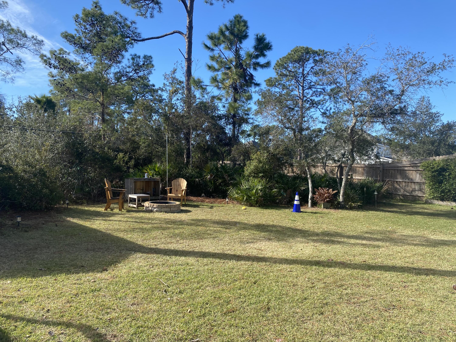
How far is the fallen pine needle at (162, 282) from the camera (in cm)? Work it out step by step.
Endpoints: (157, 278), (168, 286)
Physical size: about 16.8 cm
Apparent size = sqrt((168 - 157)^2 + (286 - 278)^2) = 14 px
Focal length: about 340 px
Distance from the camera = focal length * physical size / apparent size = 340 * 16.8 / 14 = 408.0 cm
